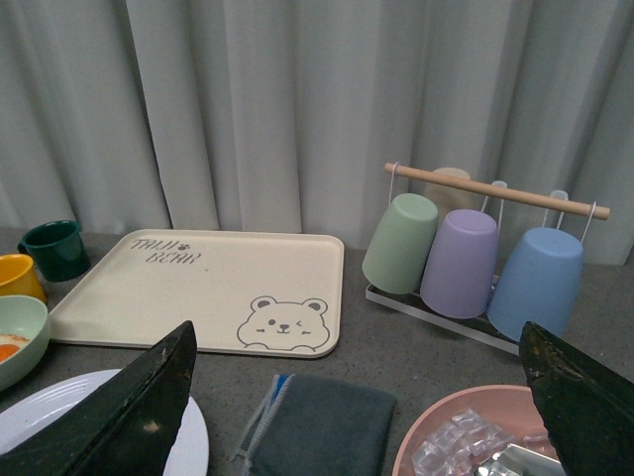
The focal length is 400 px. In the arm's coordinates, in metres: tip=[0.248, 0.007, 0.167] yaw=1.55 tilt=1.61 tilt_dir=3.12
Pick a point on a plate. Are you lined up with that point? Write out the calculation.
Plate: pixel (189, 447)
Going straight down, the gripper lands: below the picture
Offset right in the picture ≈ -0.132 m
Offset up in the picture ≈ 0.147 m
Picture right, in the arm's axes = (cos(yaw), sin(yaw)) = (cos(1.55), sin(1.55)) = (0.021, 1.000)
Picture up, in the arm's axes = (-sin(yaw), cos(yaw)) = (-1.000, 0.021)
Move = offset right × picture right + offset up × picture up = -0.132 × (0.021, 1.000) + 0.147 × (-1.000, 0.021) = (-0.150, -0.129) m
Target = tip + move = (0.248, 0.007) + (-0.150, -0.129) = (0.098, -0.122) m
Distance to move = √((-0.150)² + (-0.129)²) = 0.198 m
Lined up (within 0.02 m)? 0.198 ≥ 0.02, so no
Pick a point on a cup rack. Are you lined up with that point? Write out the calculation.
Cup rack: pixel (496, 191)
Going straight down, the gripper lands: below the picture
Offset right in the picture ≈ 0.205 m
Offset up in the picture ≈ 0.374 m
Picture right, in the arm's axes = (cos(yaw), sin(yaw)) = (cos(1.55), sin(1.55)) = (0.021, 1.000)
Picture up, in the arm's axes = (-sin(yaw), cos(yaw)) = (-1.000, 0.021)
Move = offset right × picture right + offset up × picture up = 0.205 × (0.021, 1.000) + 0.374 × (-1.000, 0.021) = (-0.370, 0.213) m
Target = tip + move = (0.248, 0.007) + (-0.370, 0.213) = (-0.122, 0.220) m
Distance to move = √((-0.370)² + 0.213²) = 0.427 m
Lined up (within 0.02 m)? 0.427 ≥ 0.02, so no
